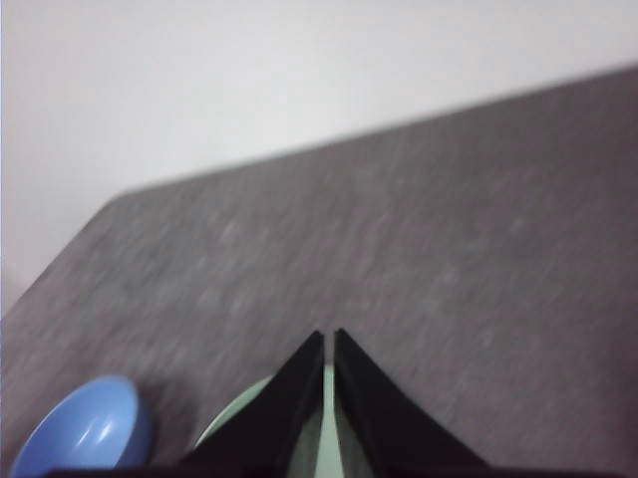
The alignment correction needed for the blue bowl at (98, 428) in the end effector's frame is 9.3 in left and 11.0 in down.
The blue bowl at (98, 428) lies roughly 17.6 in from the fingertips.
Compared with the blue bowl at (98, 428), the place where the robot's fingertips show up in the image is higher.
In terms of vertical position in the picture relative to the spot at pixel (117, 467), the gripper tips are further up.
